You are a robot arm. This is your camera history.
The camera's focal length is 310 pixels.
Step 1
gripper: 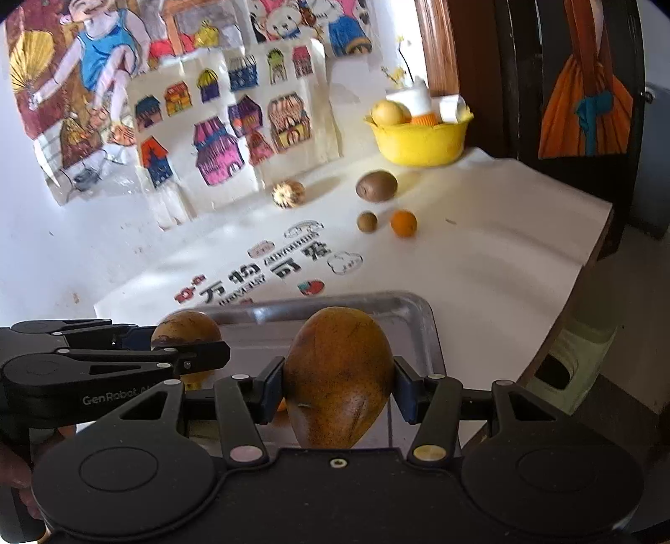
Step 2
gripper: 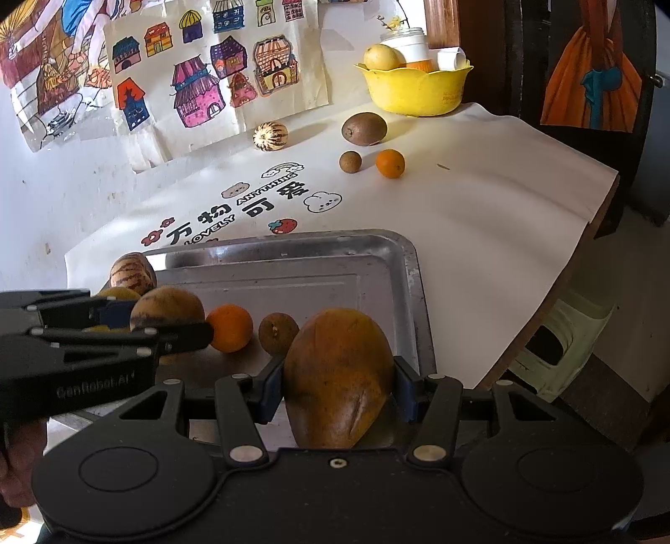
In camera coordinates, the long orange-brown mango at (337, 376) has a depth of 11 centimeters.
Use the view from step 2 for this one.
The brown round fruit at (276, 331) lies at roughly 19 centimeters from the camera.
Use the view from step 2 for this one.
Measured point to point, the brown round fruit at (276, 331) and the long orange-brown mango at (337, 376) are 8 centimeters apart.
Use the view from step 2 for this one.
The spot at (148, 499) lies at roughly 4 centimeters from the camera.
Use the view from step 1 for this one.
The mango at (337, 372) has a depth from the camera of 11 centimeters.
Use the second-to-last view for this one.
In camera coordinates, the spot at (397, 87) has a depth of 49 centimeters.
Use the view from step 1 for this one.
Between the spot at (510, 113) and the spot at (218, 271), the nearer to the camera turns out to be the spot at (218, 271).
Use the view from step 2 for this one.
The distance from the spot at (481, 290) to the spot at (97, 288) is 40 centimeters.
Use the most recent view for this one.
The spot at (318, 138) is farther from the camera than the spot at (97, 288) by 17 centimeters.
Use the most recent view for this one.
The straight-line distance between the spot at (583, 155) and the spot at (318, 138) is 45 centimeters.
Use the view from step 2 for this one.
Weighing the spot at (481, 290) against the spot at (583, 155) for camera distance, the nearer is the spot at (481, 290).
